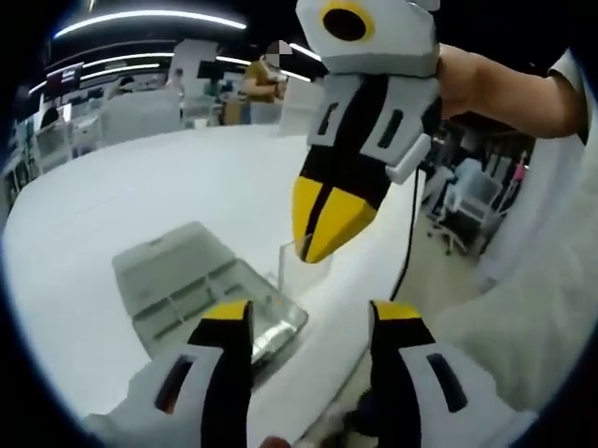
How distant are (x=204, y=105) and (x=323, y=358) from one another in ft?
9.66

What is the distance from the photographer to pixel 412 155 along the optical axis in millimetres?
87

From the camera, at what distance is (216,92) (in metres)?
2.98

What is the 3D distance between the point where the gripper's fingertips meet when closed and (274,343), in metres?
0.13

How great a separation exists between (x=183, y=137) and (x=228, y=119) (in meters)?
3.71

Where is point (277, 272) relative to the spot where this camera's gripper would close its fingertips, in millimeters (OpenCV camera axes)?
(-44, 33, 169)

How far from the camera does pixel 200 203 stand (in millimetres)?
381

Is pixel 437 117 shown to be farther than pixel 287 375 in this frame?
No

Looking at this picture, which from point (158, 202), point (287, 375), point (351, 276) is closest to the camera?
point (287, 375)

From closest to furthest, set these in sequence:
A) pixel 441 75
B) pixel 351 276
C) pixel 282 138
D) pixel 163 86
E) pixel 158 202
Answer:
1. pixel 441 75
2. pixel 351 276
3. pixel 158 202
4. pixel 282 138
5. pixel 163 86

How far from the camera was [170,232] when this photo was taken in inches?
10.04

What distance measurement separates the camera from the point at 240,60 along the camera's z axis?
321.1 centimetres

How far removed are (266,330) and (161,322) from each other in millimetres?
130

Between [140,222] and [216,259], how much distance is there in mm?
203

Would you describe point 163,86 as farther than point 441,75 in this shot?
Yes

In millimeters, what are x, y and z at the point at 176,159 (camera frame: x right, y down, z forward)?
(-446, -198, 546)

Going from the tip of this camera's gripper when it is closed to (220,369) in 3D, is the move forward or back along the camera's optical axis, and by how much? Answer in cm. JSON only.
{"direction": "back", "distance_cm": 7.3}

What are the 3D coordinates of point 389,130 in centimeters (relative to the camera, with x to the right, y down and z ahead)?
(4.3, -4.6, 9.2)

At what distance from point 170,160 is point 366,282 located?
0.67 metres

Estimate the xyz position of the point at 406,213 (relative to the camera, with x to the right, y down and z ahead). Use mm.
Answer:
(327, -14, 599)

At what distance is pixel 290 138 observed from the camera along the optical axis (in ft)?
3.51

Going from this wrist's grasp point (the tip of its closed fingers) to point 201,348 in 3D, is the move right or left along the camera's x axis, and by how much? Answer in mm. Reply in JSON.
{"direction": "left", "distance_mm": 42}

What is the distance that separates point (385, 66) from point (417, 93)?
0.03m

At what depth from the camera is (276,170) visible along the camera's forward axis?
0.62m

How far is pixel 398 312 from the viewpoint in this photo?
90 millimetres

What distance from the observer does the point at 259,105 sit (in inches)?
51.90

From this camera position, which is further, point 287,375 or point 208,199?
point 208,199
